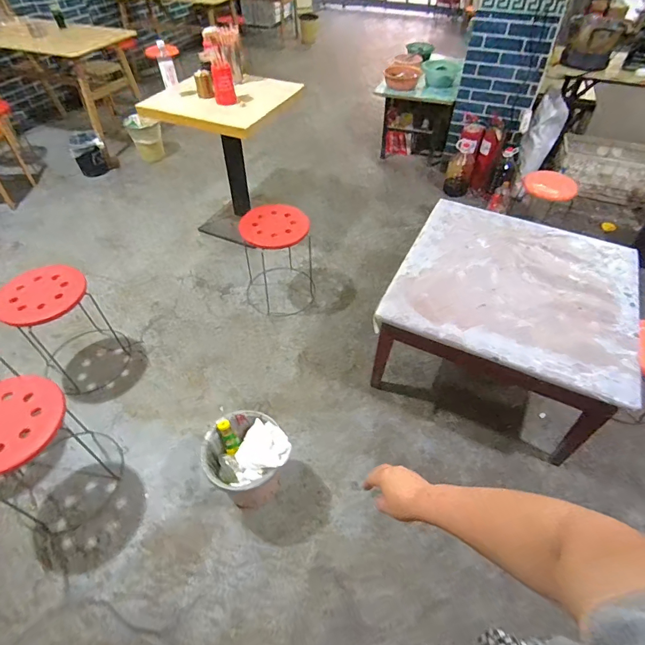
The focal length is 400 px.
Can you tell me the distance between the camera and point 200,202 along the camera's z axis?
101.15 inches

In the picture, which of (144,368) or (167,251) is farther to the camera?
(167,251)

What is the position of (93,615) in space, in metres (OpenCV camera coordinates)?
(-0.666, 0.853, 1.154)

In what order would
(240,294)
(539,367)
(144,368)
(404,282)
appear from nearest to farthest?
(539,367), (404,282), (144,368), (240,294)

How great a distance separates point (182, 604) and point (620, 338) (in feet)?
5.166

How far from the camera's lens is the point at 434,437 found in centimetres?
145.7

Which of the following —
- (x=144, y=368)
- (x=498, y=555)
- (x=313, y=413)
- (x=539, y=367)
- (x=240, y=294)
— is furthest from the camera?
(x=240, y=294)

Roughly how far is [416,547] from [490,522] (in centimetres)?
95.5

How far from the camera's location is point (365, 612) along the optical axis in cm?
119.7

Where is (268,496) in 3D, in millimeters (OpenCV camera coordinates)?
(-173, 562, 1277)

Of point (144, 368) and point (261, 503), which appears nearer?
point (261, 503)

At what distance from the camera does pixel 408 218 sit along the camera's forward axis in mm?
2518

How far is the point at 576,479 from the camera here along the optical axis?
1.466 meters

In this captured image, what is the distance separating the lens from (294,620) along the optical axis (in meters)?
1.145

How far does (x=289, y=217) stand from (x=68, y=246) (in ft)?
4.730

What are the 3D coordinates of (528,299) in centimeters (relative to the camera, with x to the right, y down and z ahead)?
(69.4, -7.6, 133.1)

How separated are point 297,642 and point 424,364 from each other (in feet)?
3.679

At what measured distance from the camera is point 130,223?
253.3 centimetres

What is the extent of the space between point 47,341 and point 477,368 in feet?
6.233

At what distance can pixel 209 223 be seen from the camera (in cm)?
242.0

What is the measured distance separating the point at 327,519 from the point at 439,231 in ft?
3.729

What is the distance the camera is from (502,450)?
1496mm
